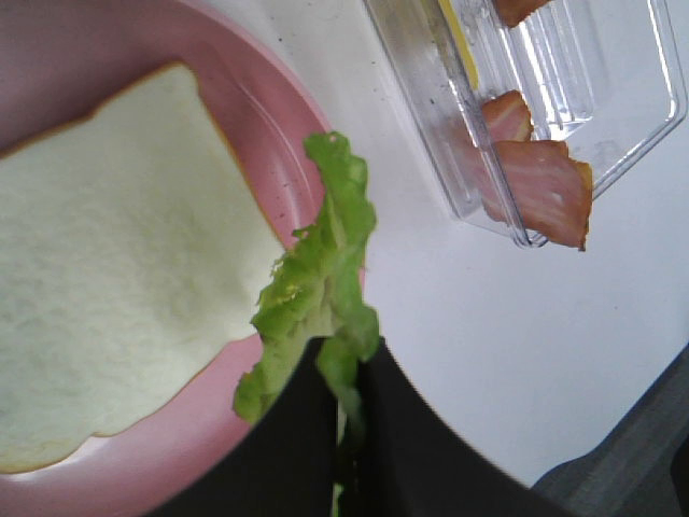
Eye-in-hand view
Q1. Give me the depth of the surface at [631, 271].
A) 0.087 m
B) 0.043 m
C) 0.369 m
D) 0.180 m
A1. C)

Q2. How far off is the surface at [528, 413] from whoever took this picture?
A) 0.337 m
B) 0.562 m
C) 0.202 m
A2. A)

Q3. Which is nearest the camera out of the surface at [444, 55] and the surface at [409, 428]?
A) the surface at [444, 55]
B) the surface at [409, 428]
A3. B)

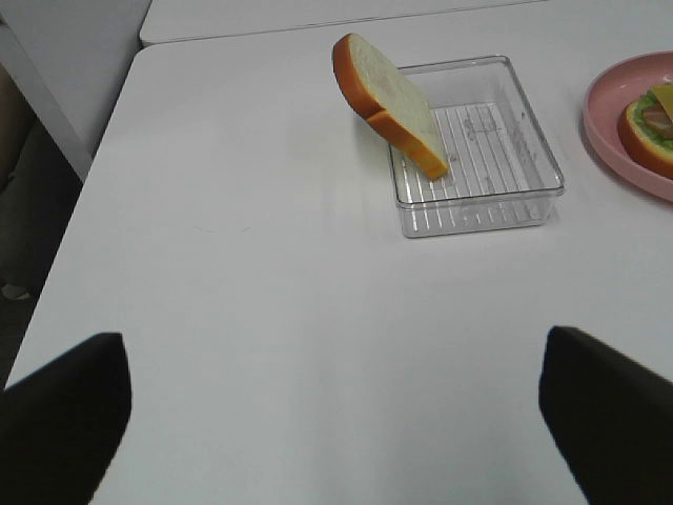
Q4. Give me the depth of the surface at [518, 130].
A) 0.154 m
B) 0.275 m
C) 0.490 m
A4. C)

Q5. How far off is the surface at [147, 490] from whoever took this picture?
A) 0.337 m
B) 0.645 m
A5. A)

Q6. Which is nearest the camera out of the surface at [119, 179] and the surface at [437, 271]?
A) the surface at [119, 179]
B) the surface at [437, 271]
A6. B)

